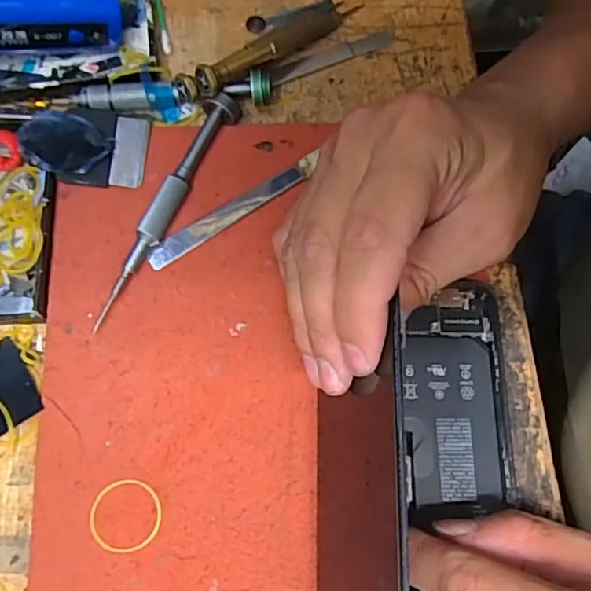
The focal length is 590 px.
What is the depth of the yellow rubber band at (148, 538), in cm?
24.2
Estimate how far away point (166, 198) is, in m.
0.269
